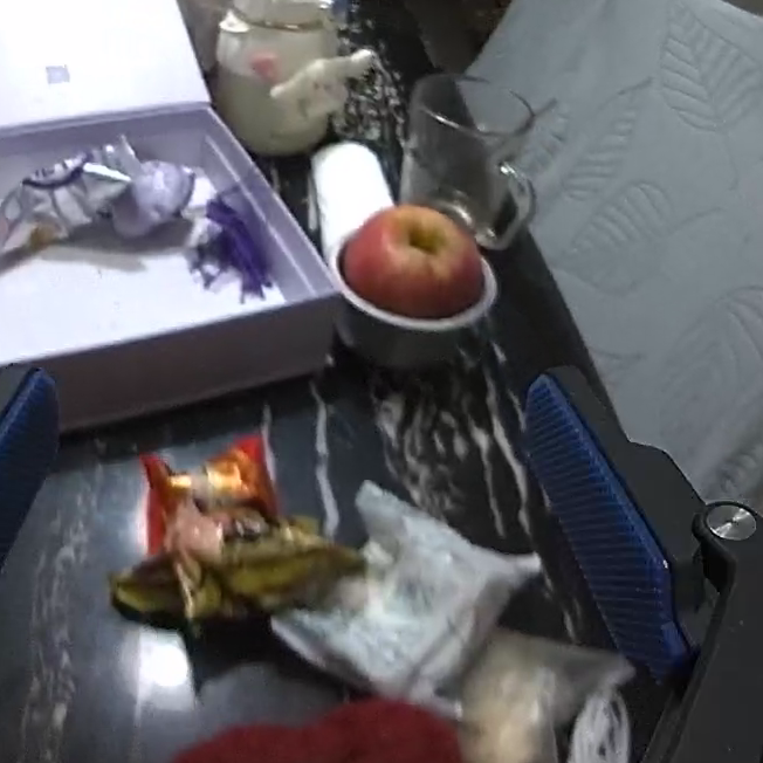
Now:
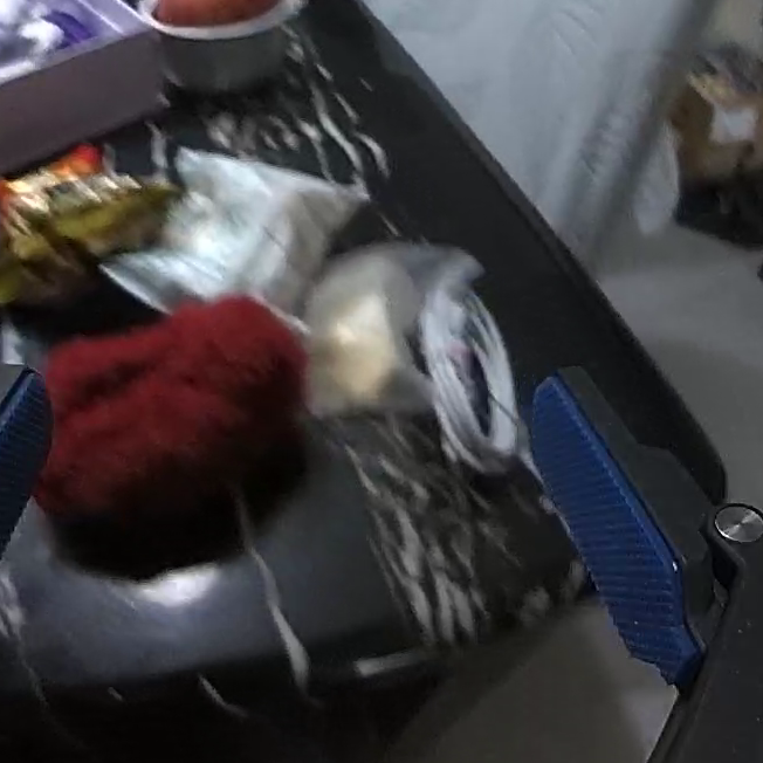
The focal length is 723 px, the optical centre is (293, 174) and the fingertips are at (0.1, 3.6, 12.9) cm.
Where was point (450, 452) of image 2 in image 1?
out of view
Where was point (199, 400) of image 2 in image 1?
out of view
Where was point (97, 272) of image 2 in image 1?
[264, 622]
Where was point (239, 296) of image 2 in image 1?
[412, 692]
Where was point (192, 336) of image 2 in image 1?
[376, 761]
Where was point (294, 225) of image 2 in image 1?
[475, 616]
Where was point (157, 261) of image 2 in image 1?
[328, 625]
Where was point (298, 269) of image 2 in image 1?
[467, 654]
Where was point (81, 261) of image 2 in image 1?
[249, 611]
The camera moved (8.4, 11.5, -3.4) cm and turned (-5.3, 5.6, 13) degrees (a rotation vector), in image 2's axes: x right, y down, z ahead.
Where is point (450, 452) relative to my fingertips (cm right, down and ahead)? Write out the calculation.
In image 1: out of view, so can't triangulate
Depth by eye ≈ 25.8 cm
Right of the camera ≈ 6.0 cm
Down from the camera ≈ 10.7 cm
From the fingertips = (right, down, depth) − fingertips = (6.0, 10.7, 25.8) − (0.1, 3.6, 12.9) = (5.9, 7.1, 12.9) cm
Would closing now pinch that exact spot? no
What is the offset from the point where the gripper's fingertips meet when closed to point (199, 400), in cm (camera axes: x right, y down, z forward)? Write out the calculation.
In image 1: out of view, so can't triangulate
Depth by eye ≈ 22.0 cm
Right of the camera ≈ -3.0 cm
Down from the camera ≈ 7.2 cm
From the fingertips = (right, down, depth) − fingertips = (-3.0, 7.2, 22.0) − (0.1, 3.6, 12.9) = (-3.1, 3.6, 9.1) cm
Would closing now pinch that exact spot? no
